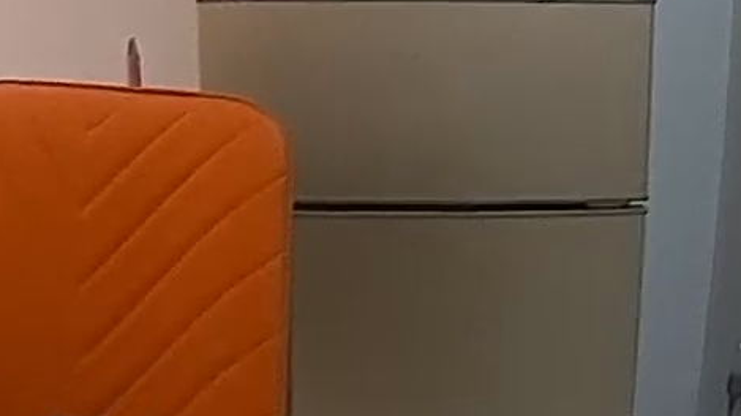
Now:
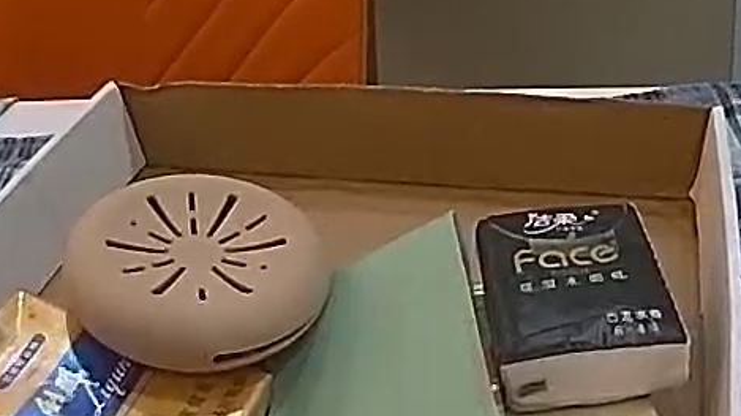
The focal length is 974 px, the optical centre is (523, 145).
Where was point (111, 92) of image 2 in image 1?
out of view
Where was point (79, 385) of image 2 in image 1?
out of view
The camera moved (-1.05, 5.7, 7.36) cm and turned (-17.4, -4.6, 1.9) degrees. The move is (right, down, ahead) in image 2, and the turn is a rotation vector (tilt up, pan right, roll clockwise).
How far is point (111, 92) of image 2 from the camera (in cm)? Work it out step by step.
Match in image 1: out of view, so can't triangulate
Depth ≈ 36.3 cm
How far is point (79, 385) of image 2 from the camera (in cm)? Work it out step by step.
Match in image 1: out of view, so can't triangulate
Depth ≈ 24.0 cm
